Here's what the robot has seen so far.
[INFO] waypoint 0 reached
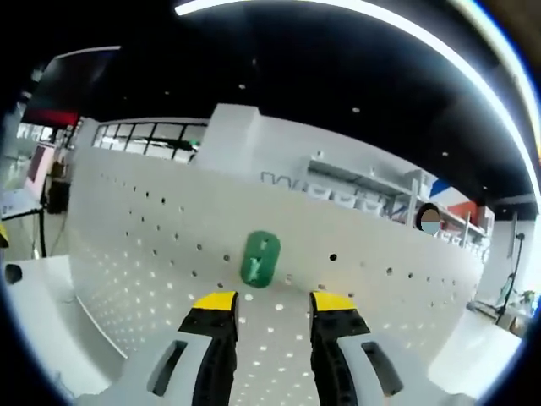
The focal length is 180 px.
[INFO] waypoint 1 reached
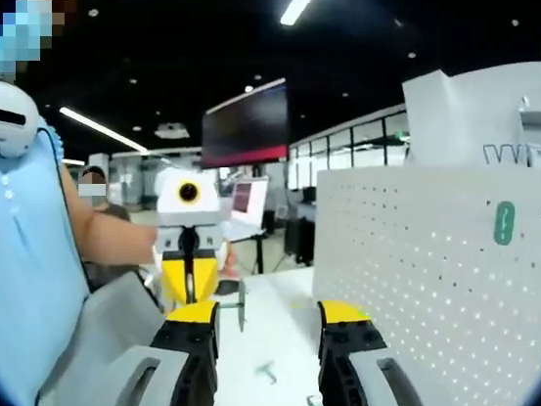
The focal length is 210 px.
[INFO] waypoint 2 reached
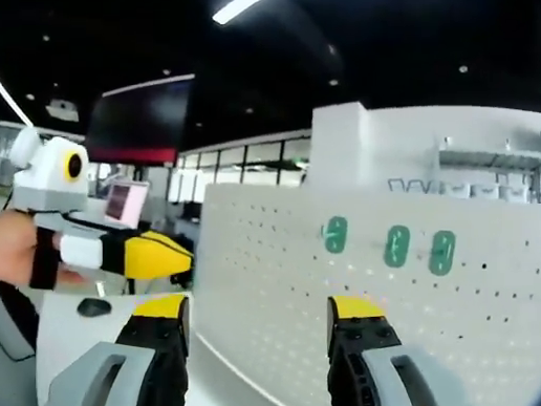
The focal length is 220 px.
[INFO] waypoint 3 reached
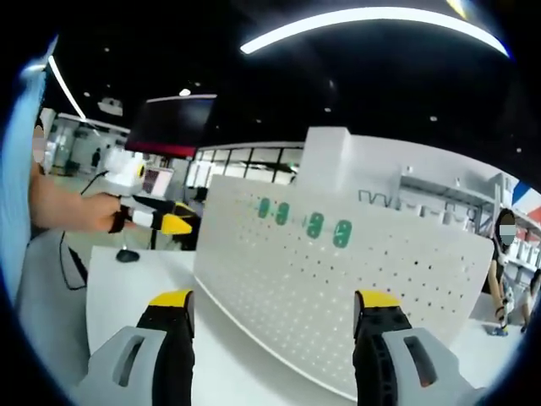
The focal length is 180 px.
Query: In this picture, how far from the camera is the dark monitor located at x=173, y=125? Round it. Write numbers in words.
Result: seventy-three centimetres
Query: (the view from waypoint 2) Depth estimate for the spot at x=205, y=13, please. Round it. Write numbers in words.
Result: one hundred forty-seven centimetres
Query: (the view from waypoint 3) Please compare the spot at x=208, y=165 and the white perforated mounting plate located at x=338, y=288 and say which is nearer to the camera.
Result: the white perforated mounting plate located at x=338, y=288
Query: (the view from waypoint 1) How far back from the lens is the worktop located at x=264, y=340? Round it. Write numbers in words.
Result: thirty-nine centimetres
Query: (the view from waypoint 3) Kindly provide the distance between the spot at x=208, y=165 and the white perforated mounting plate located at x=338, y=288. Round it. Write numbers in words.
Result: five hundred fifty-four centimetres
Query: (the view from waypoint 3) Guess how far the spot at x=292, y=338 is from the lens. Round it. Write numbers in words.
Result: twenty-nine centimetres
